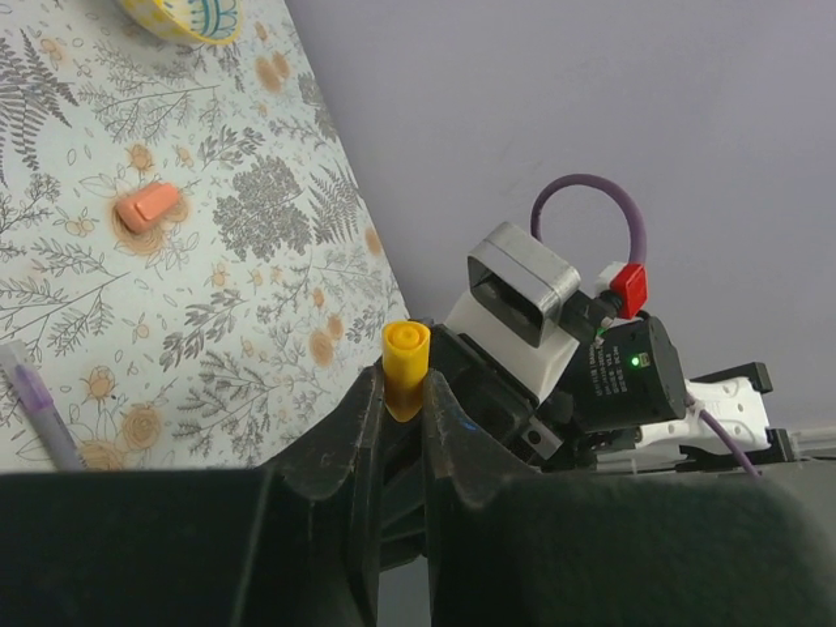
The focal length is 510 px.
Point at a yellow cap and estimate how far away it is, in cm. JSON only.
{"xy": [405, 338], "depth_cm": 13.0}
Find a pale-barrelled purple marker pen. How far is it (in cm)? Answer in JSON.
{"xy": [35, 399], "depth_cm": 26.7}
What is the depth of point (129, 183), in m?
0.363
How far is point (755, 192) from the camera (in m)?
0.597
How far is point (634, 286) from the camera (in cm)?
20.6
